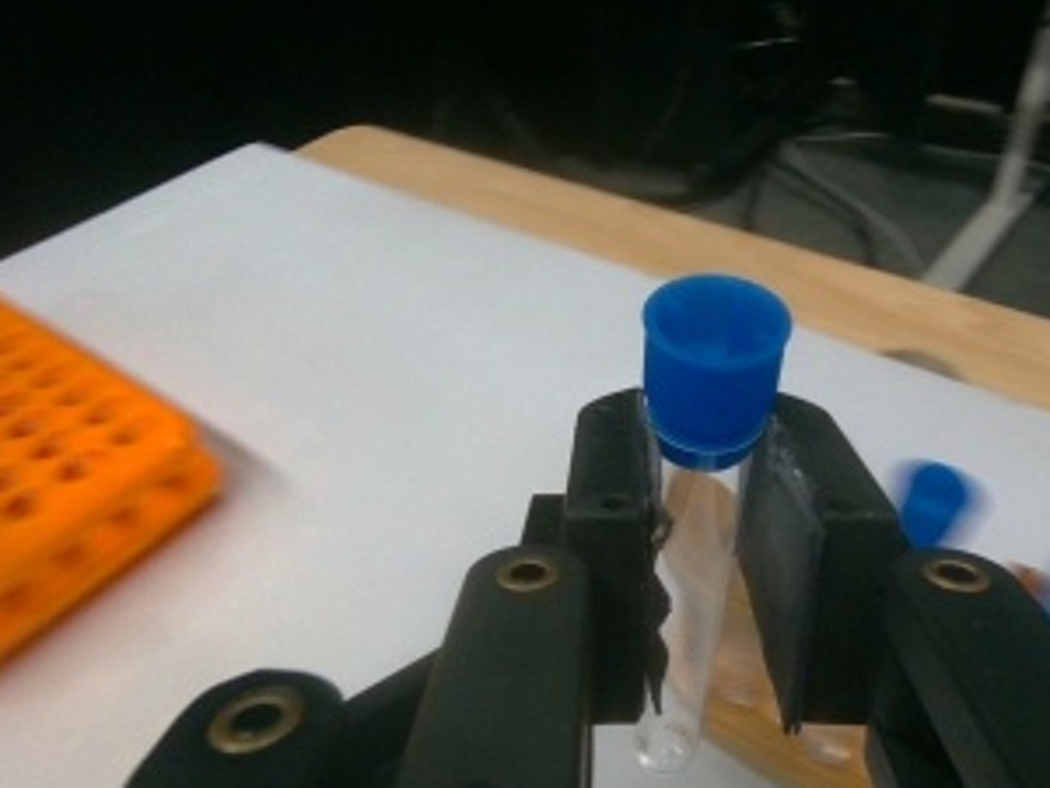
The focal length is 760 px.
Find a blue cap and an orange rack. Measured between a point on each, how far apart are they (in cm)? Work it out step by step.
Blue cap: pixel (719, 323), depth ≈ 7.6 cm
Orange rack: pixel (47, 467), depth ≈ 29.3 cm
Gap across the image ≈ 23.5 cm
Depth gap = 29.3 - 7.6 = 21.7 cm
Total distance = sqrt(gap across the image^2 + depth gap^2) = sqrt(23.5^2 + 21.7^2) = 32.0 cm
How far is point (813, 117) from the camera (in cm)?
201.8
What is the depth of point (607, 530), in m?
0.074
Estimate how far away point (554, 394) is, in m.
0.376
